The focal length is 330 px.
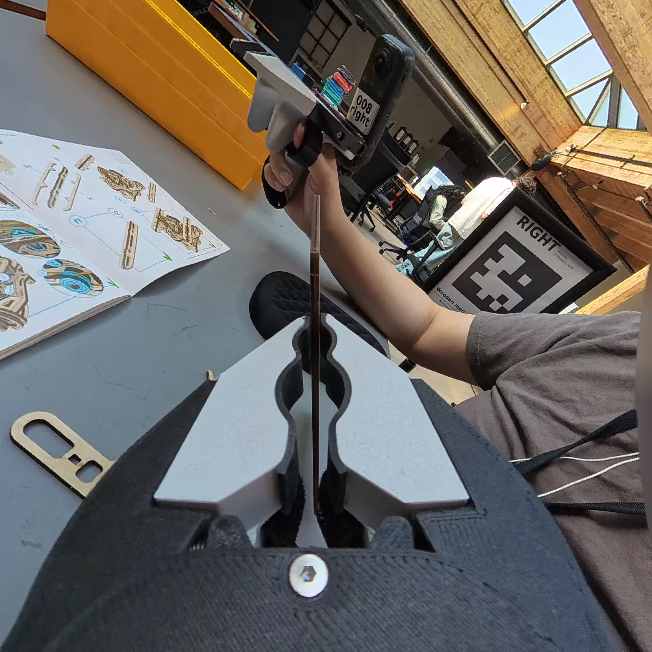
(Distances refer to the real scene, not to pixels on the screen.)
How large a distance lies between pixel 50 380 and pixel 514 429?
392mm

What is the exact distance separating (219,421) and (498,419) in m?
0.370

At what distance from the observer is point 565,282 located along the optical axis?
0.687m

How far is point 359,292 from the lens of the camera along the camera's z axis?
49.6 cm

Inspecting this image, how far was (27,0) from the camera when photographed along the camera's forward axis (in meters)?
0.422

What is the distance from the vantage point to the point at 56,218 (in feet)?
0.713

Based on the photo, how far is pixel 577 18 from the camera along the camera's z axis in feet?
16.760

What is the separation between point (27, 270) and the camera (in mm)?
175

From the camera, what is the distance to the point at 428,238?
4240mm

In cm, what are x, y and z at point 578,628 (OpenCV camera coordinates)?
(3.7, 4.4, 4.6)

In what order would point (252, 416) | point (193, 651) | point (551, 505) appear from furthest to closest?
point (551, 505) → point (252, 416) → point (193, 651)

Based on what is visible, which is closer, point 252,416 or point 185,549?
point 185,549

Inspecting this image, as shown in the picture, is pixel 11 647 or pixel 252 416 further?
pixel 252 416

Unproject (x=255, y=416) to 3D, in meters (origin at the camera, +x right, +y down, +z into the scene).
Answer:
(-0.018, 0.023, 0.082)

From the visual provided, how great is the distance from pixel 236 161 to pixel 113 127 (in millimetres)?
145

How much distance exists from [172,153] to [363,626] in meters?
0.491

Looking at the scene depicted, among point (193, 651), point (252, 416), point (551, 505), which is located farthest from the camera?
point (551, 505)

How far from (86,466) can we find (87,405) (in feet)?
0.103

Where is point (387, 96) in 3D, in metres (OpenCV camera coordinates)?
(0.062, -0.232, 0.353)

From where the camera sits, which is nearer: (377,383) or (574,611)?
(574,611)

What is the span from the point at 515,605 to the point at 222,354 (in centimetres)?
22.6

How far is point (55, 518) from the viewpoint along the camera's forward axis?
0.122m

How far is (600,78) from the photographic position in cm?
526.1
